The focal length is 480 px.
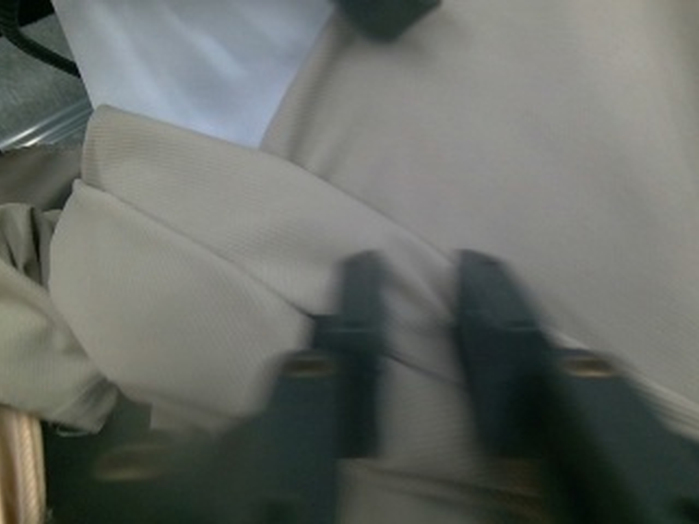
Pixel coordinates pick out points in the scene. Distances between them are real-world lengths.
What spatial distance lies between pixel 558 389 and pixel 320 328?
37mm

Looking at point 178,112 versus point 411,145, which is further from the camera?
point 178,112

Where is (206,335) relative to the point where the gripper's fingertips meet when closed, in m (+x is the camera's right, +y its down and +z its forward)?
(-0.049, 0.011, 0.003)

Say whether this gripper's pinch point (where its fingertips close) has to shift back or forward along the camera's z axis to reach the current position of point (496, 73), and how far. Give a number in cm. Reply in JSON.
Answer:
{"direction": "forward", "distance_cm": 2.9}

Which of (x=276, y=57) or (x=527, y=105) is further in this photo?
(x=276, y=57)

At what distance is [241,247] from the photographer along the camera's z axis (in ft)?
0.415

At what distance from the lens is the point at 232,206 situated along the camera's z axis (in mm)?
135

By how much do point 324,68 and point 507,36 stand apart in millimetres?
62

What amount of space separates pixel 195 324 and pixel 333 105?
85mm

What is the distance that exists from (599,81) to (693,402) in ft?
0.288

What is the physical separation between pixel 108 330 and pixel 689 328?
132 mm

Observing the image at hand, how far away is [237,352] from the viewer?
109mm

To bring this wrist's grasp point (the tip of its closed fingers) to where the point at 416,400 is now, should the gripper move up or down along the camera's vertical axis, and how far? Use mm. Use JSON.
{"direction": "down", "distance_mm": 21}

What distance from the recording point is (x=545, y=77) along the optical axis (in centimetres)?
13.5

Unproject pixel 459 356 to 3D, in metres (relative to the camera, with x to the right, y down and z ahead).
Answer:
(0.022, 0.019, 0.092)

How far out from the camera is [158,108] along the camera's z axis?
176mm

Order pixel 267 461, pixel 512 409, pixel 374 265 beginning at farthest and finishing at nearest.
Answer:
pixel 374 265 → pixel 512 409 → pixel 267 461

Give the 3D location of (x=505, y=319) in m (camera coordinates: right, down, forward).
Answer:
(0.026, 0.010, 0.077)

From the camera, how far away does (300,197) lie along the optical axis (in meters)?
0.133

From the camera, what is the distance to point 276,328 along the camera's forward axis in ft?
0.358

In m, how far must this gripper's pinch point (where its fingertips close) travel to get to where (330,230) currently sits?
0.027

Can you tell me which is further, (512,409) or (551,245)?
(551,245)

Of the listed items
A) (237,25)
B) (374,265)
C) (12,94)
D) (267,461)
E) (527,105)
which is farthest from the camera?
(12,94)

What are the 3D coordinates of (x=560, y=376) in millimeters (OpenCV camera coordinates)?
(30, 16, 65)

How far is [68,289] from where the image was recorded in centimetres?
13.6

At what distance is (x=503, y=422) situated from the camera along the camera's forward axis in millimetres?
76

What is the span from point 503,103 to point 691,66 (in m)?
0.049
